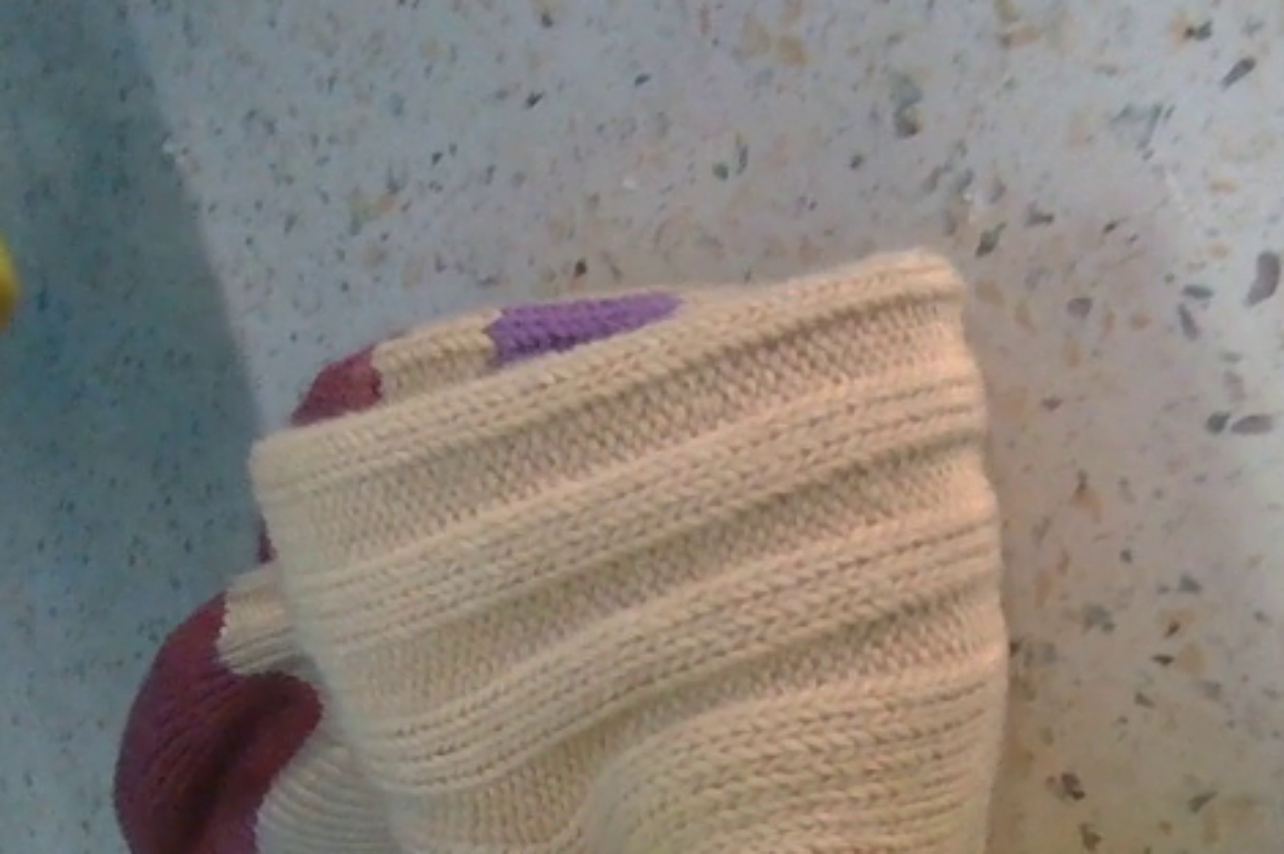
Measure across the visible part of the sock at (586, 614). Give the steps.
Real size ~ 6.1 cm
Opposite edges: (256, 450), (984, 811)
Apparent size = sqrt((984 - 256)**2 + (811 - 450)**2) = 813 px
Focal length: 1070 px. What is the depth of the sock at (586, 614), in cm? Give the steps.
Depth = focal length * real size / apparent size = 1070 * 6.1 / 813 = 8.0 cm
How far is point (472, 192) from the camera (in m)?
0.14
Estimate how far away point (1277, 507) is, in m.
0.09
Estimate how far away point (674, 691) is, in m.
0.07
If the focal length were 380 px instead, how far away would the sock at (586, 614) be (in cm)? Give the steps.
Depth = focal length * real size / apparent size = 380 * 6.1 / 813 = 2.9 cm
